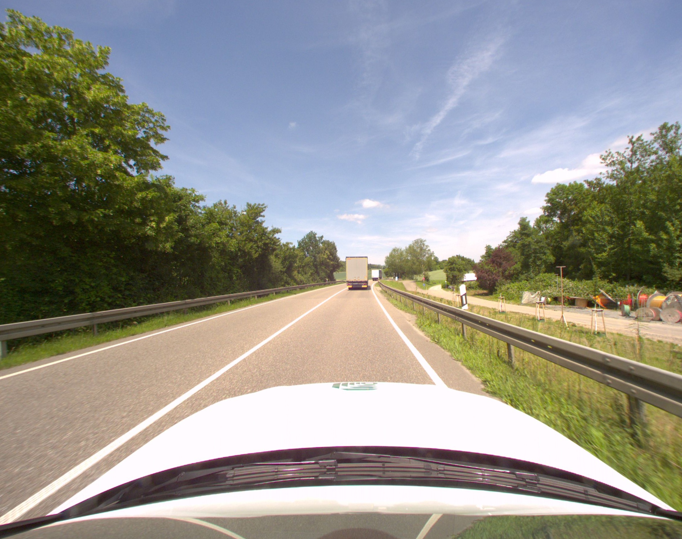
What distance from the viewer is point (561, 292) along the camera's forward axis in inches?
1476

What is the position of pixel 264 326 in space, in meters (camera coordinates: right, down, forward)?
(-2.45, 1.83, 9.01)

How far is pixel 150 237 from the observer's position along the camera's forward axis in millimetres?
13023

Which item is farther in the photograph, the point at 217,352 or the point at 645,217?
the point at 645,217

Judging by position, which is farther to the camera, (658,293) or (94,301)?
(658,293)

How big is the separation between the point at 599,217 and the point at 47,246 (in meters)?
50.6

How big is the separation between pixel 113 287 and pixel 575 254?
5666 cm

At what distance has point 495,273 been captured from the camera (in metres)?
50.6

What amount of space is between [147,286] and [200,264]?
5.46 metres

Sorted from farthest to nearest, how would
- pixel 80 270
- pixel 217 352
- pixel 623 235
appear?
pixel 623 235 → pixel 80 270 → pixel 217 352

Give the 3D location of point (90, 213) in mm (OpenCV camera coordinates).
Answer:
(-8514, -1852, 9868)

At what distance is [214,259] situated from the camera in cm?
2064

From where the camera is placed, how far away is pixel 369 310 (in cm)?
1285

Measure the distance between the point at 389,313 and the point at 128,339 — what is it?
8.69m

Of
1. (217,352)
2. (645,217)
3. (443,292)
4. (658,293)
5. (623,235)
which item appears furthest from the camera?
(443,292)

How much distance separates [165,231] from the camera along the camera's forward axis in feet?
39.1

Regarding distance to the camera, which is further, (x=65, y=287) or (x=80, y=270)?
(x=80, y=270)

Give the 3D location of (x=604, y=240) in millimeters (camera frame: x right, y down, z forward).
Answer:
(33081, -3593, 33900)

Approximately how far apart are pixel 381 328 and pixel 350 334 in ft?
3.73

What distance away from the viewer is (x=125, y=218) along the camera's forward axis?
36.8ft

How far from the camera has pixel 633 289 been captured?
29.6 metres

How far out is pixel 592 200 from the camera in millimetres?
37651

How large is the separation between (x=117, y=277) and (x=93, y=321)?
5.05 meters
